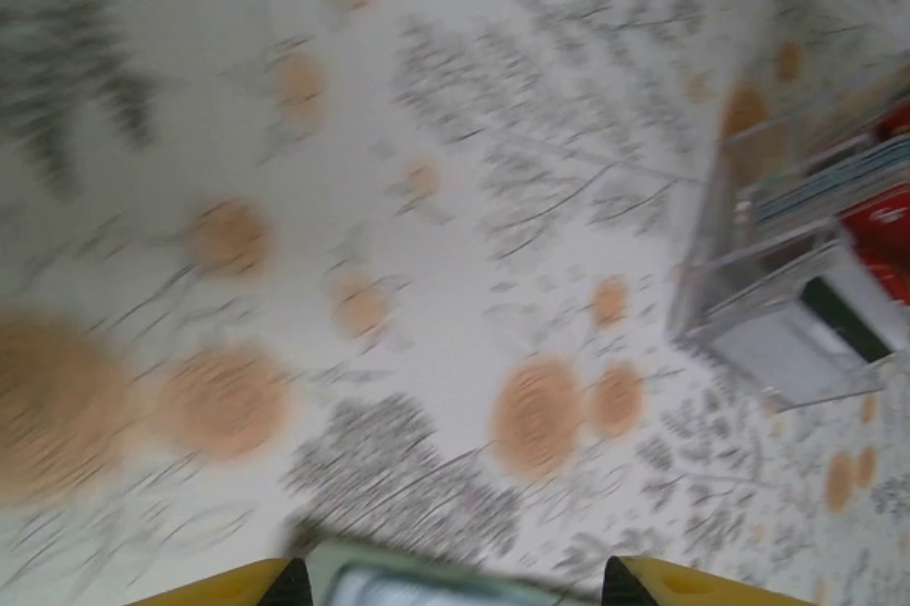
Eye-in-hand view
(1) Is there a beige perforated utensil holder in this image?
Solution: Nope
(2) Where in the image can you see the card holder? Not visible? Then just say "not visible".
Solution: (788, 324)
